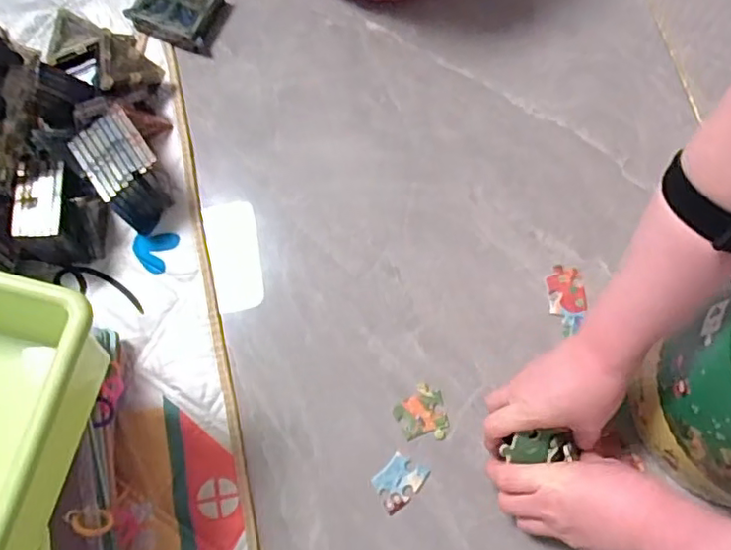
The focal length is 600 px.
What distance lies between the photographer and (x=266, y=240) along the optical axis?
592mm

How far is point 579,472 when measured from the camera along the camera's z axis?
1.473ft

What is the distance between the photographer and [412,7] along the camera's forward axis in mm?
674

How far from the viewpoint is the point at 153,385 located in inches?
21.63

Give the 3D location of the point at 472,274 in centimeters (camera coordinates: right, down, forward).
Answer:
(10.4, -0.1, 58.2)

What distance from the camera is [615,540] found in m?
0.423

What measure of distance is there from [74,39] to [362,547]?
1.899 feet

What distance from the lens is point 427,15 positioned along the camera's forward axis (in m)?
0.672

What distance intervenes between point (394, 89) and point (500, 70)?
116mm

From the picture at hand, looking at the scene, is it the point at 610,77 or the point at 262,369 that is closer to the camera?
the point at 262,369

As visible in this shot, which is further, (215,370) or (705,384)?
(215,370)

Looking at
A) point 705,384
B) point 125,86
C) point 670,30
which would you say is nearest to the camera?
point 705,384

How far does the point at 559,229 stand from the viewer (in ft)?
1.926

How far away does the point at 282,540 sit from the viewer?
0.510 m

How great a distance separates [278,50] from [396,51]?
0.129 meters

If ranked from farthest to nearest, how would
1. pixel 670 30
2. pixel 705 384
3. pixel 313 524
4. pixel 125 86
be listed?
pixel 670 30 > pixel 125 86 > pixel 313 524 > pixel 705 384

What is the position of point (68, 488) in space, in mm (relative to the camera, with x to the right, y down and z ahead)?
(-217, 156, 438)

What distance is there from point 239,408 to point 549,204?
35.9 cm

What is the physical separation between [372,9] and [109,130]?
32.0 centimetres

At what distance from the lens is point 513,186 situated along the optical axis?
60.5 centimetres

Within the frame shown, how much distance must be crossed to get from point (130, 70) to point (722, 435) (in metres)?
0.601

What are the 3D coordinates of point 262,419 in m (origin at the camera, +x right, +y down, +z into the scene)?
(-0.093, 0.130, 0.542)

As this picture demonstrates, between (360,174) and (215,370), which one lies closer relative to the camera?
(215,370)
